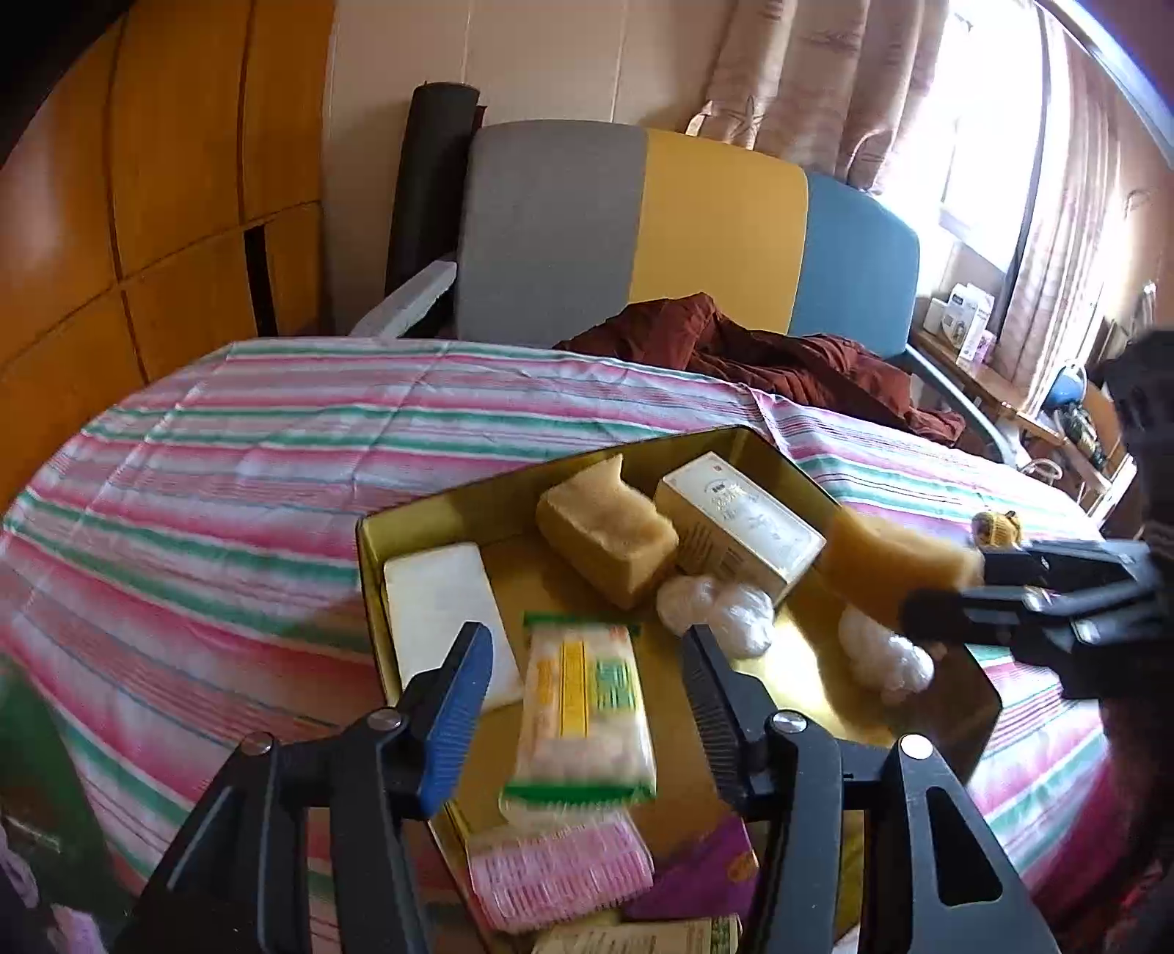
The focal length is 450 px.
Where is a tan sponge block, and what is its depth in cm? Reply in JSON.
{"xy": [606, 540], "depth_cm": 23.1}
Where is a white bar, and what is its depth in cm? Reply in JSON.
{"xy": [441, 613], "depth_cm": 21.9}
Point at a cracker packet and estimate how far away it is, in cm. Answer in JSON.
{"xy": [584, 709], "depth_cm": 16.8}
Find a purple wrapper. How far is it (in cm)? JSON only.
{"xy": [705, 878], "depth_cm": 12.1}
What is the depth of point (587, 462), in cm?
27.3
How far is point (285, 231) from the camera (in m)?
0.77
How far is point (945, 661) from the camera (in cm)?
19.4
